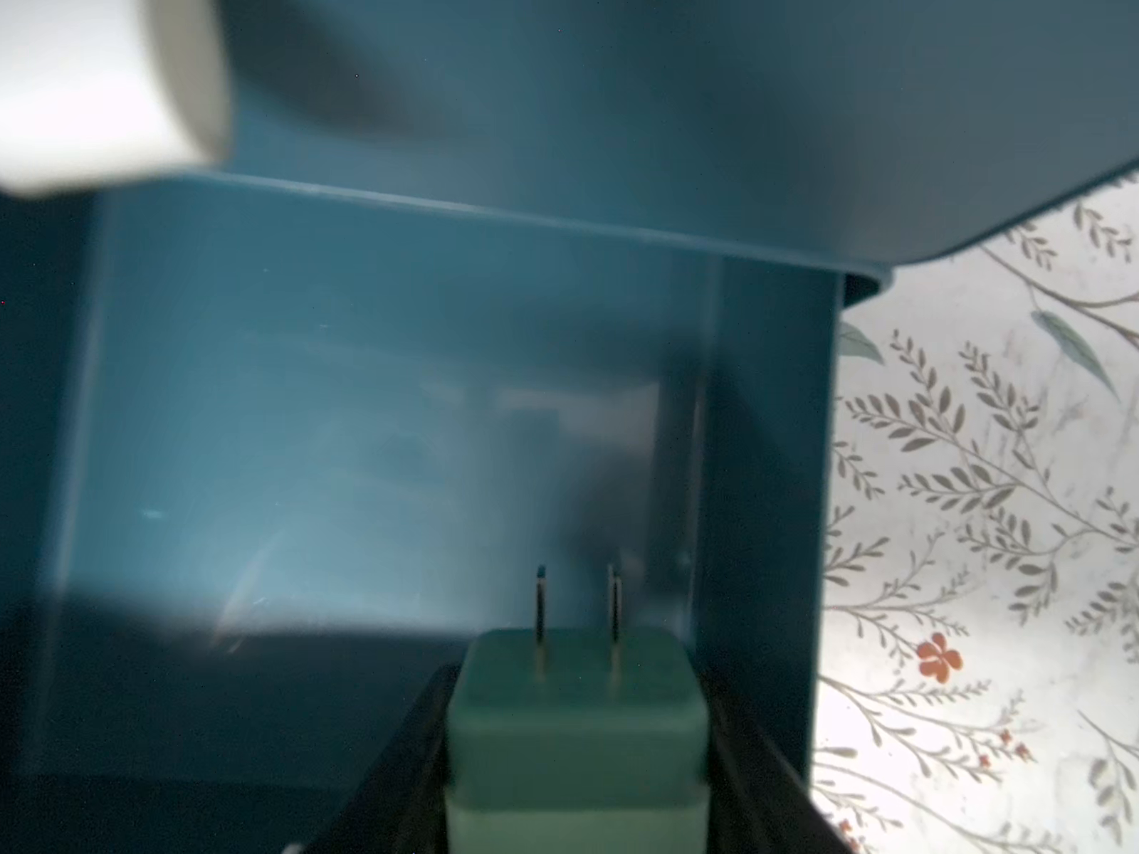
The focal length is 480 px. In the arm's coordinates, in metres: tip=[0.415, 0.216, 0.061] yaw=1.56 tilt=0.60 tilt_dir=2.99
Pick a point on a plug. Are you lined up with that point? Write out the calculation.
Plug: at (576, 739)
Where the gripper would land, going straight down: (590, 693)
Error right in the picture ≈ -0.005 m
Error up in the picture ≈ 0.006 m (measured in the arm's xy plane; from this camera angle, the point appears below the landing spot)
Picture right, in the arm's axes = (cos(yaw), sin(yaw)) = (cos(1.56), sin(1.56)) = (0.011, 1.000)
Picture up, in the arm's axes = (-sin(yaw), cos(yaw)) = (-1.000, 0.011)
Move = error right × picture right + error up × picture up = -0.005 × (0.011, 1.000) + 0.006 × (-1.000, 0.011) = (-0.006, -0.005) m
New position = tip + move = (0.415, 0.216) + (-0.006, -0.005) = (0.409, 0.211) m
Length of the move = √((-0.006)² + (-0.005)²) = 0.008 m
Lined up (within 0.02 m)? 0.008 < 0.02, so yes
